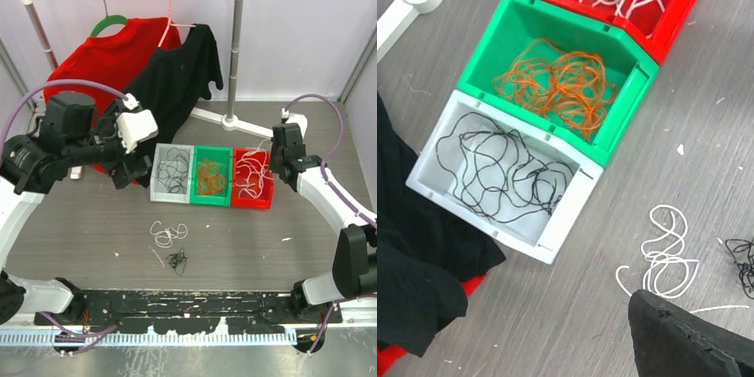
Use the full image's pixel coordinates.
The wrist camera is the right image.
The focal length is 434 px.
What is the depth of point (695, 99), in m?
0.47
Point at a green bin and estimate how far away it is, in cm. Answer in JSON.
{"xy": [520, 27], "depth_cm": 49.5}
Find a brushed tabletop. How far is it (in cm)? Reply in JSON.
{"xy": [730, 128], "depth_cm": 45.6}
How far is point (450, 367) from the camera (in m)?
0.54
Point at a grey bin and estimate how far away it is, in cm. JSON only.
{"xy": [560, 222], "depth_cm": 46.7}
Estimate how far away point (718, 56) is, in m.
0.47
